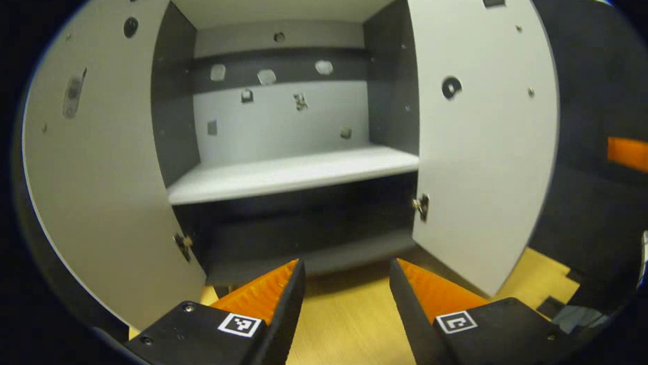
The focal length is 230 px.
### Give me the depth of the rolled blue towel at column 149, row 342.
Not in this picture

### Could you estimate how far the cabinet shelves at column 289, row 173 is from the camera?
0.376m

